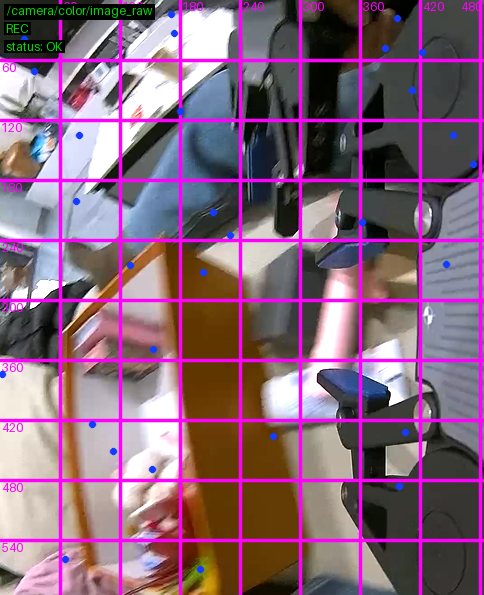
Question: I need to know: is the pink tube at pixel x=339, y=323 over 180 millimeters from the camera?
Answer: yes

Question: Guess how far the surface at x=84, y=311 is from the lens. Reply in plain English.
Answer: The surface at x=84, y=311 sits about 356 millimeters away.

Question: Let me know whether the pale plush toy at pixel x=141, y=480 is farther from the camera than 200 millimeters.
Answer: yes

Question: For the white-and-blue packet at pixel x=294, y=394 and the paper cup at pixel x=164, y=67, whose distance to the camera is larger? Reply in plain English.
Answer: The paper cup is the more distant one.

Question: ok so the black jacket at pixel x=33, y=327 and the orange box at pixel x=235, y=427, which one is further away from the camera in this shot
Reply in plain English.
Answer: The black jacket lies farther out.

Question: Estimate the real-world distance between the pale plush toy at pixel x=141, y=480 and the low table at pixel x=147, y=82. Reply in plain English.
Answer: roughly 975 millimeters

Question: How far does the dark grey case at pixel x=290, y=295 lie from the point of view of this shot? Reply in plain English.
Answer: Looks like 243 millimeters.

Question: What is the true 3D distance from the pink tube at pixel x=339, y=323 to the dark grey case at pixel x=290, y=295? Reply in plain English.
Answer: Around 42 millimeters, point to point.

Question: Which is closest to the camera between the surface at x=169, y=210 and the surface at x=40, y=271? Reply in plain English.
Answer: The surface at x=169, y=210 is the nearer one.

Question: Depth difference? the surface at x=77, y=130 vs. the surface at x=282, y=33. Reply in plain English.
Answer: Something like 1929 millimeters.

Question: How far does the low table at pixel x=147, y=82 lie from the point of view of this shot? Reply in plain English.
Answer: Around 812 millimeters.

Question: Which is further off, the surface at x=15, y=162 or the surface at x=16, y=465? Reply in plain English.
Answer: Farther: the surface at x=15, y=162

